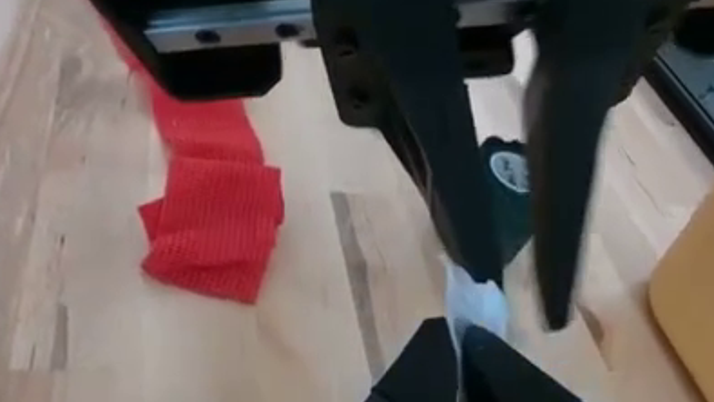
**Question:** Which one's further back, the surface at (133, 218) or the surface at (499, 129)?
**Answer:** the surface at (499, 129)

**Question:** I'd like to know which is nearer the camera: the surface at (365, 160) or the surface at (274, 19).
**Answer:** the surface at (274, 19)

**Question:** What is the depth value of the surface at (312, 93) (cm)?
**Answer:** 37.6cm

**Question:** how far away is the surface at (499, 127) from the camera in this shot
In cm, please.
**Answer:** 41.7cm

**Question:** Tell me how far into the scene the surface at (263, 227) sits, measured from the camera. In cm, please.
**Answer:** 27.9cm

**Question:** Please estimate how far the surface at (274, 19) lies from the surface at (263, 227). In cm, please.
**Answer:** 14.1cm

